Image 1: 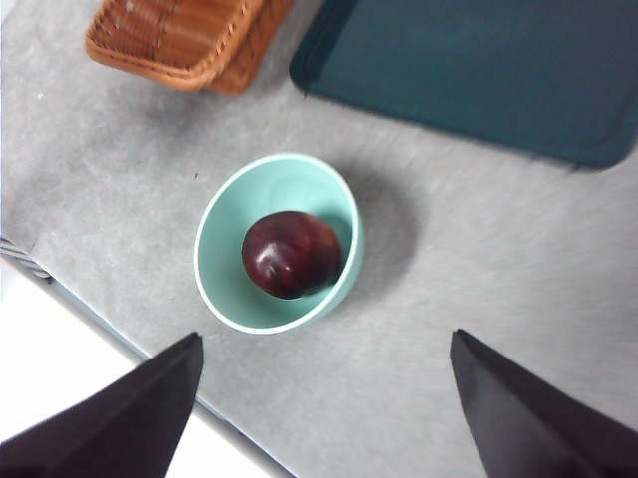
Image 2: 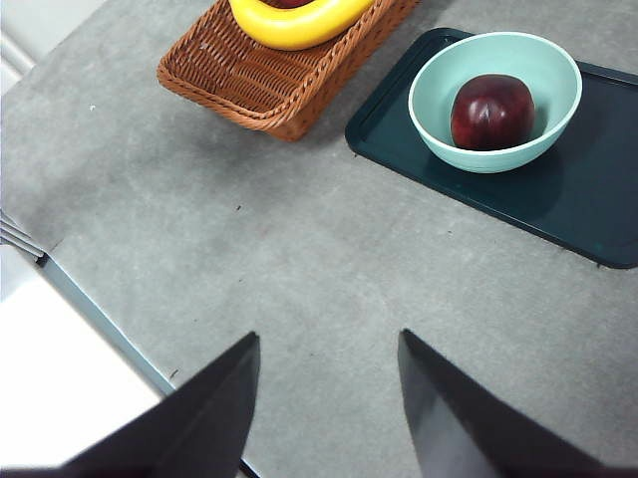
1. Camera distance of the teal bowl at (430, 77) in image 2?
About 37.1 centimeters from the camera.
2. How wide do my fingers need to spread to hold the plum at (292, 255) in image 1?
I'd estimate 6.4 centimeters.
